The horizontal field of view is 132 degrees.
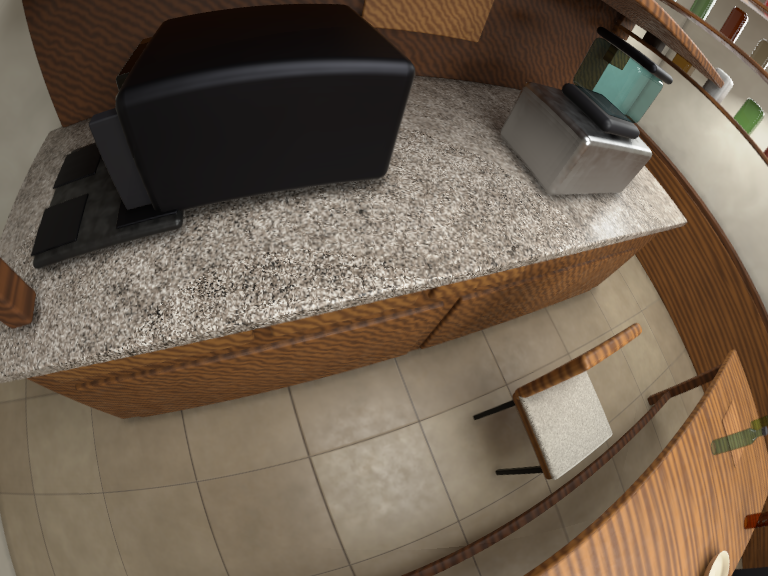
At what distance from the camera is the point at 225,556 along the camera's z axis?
1.02 metres

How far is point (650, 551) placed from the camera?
2.048ft

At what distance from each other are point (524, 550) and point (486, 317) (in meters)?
1.27

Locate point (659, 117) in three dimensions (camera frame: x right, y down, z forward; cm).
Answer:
(253.3, -156.8, 204.3)

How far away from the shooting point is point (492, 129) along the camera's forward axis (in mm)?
1272

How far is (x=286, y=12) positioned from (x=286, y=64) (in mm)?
426

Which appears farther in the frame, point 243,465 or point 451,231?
point 243,465

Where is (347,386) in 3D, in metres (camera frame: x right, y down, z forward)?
(-0.175, 0.472, 1.550)

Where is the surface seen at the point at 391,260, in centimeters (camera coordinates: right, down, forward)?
(1.8, -6.7, 81.1)

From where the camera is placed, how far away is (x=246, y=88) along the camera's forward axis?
1.722ft

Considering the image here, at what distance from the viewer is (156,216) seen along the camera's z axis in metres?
0.68

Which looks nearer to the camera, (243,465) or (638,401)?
(243,465)

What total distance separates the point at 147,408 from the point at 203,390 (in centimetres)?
32.3

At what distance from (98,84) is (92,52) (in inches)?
5.92

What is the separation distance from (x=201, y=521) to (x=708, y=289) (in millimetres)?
3828

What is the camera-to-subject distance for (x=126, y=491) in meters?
1.03

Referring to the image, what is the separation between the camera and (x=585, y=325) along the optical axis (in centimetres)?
203.6

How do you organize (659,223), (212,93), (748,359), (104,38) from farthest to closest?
(748,359) > (659,223) > (104,38) > (212,93)

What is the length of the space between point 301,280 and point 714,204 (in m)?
3.25

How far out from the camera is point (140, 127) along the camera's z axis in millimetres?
483

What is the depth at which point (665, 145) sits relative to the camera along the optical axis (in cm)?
208.9

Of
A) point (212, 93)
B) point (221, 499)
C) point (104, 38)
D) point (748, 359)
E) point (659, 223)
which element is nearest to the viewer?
point (212, 93)

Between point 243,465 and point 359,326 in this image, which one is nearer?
point 359,326
